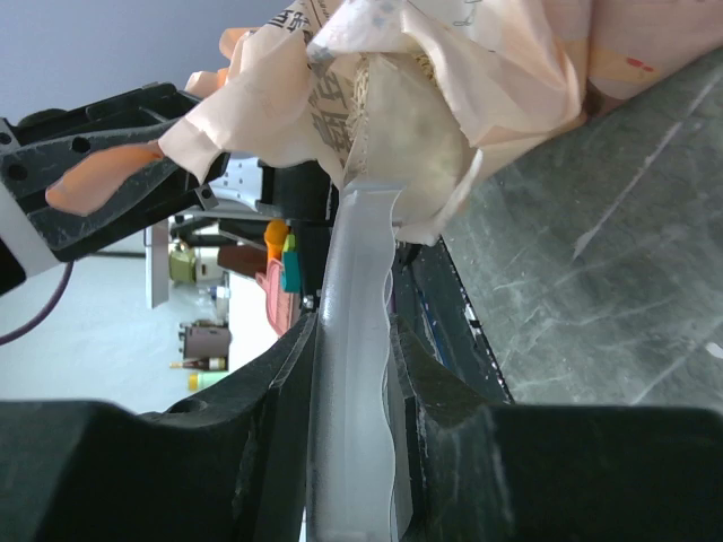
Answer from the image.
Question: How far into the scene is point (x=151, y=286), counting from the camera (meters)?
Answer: About 0.949 meters

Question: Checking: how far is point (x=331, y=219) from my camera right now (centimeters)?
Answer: About 47.2 centimeters

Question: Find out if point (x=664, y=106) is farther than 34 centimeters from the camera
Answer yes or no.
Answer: No

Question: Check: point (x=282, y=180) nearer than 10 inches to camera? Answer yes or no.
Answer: No

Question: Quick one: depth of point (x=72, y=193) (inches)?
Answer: About 5.6 inches

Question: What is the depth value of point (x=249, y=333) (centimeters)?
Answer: About 252.7 centimeters

